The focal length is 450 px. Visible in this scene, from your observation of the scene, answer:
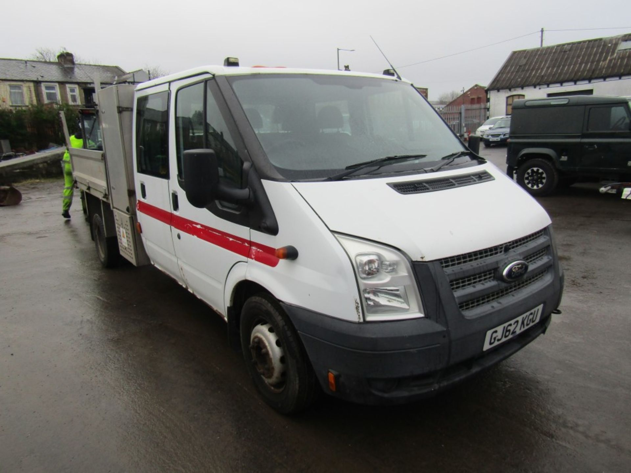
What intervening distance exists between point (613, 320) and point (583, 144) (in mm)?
6669

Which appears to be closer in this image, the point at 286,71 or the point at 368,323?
the point at 368,323

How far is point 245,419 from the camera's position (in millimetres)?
2955

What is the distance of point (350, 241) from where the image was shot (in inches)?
91.8

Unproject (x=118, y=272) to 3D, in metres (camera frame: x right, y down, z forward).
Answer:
(-2.72, 0.50, 6.25)

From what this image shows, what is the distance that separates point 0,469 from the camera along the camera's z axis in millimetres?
2637

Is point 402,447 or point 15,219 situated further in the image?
point 15,219

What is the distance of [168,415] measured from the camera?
3.06 metres

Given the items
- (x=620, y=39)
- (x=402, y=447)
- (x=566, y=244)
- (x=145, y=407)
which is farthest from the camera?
(x=620, y=39)

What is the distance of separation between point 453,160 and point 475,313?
50.6 inches

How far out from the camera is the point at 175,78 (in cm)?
360

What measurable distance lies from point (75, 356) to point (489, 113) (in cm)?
3344

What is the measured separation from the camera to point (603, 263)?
5754mm

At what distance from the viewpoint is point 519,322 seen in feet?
8.68

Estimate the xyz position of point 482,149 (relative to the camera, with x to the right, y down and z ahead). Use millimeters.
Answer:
(8551, -4422, 23109)

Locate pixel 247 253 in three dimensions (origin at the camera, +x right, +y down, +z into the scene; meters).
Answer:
(-0.43, 0.11, 2.89)

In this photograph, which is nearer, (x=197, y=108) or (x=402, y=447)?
(x=402, y=447)

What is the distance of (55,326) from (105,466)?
95.8 inches

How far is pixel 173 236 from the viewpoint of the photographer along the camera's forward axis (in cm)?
391

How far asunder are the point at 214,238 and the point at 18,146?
33065 millimetres

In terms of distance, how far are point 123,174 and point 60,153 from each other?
20034 millimetres

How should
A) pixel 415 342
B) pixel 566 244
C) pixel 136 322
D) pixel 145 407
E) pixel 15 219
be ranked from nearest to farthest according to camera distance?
pixel 415 342 → pixel 145 407 → pixel 136 322 → pixel 566 244 → pixel 15 219

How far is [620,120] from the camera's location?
29.6ft
